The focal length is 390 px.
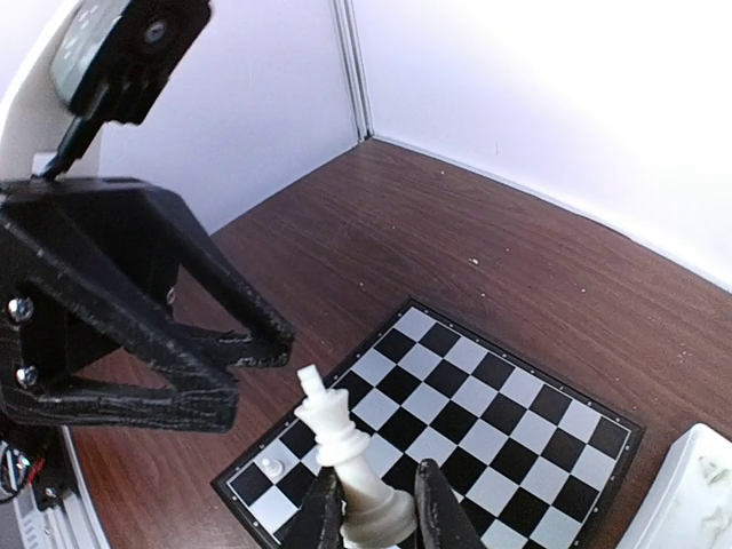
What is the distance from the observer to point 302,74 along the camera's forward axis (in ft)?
2.092

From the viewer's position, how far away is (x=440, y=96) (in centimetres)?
60.9

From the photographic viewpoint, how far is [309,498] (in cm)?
7.3

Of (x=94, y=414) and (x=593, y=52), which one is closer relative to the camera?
(x=94, y=414)

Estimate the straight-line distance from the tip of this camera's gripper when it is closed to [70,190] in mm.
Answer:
124

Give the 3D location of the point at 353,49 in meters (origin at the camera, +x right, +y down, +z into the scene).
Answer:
(-0.035, -0.428, 0.667)

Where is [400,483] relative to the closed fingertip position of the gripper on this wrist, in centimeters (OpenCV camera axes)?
(2.2, 11.6, 18.8)

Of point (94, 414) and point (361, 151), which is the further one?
point (361, 151)

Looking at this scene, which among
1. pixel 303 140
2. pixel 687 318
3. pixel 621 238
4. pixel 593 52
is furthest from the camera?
pixel 303 140

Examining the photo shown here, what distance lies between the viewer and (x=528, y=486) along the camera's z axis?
0.259m

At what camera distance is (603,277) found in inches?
16.39

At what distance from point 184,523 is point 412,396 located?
0.818 ft

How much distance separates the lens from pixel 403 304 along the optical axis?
41.5 centimetres

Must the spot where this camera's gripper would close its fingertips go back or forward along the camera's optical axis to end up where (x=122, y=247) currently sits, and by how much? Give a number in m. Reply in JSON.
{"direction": "forward", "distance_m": 0.027}

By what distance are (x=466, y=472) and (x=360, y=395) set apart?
119 millimetres

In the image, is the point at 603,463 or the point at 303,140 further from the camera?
the point at 303,140

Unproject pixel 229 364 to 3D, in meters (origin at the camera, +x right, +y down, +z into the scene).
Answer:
(-0.048, 0.031, 0.123)

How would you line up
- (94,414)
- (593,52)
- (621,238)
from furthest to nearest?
(621,238) → (593,52) → (94,414)

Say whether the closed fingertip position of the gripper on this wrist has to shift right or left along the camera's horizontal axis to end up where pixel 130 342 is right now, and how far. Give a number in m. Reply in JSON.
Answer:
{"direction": "left", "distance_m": 0.057}

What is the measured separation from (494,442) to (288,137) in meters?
0.604

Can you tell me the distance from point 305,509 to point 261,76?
0.658 metres

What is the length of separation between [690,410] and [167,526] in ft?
1.705

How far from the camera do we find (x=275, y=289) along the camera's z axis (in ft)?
1.575

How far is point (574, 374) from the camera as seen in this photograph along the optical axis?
1.111 feet

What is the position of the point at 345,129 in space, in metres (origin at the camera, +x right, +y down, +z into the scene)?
(-0.054, -0.295, 0.773)

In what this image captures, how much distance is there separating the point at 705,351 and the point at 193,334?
48.0 centimetres

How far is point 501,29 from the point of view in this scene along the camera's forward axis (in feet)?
1.488
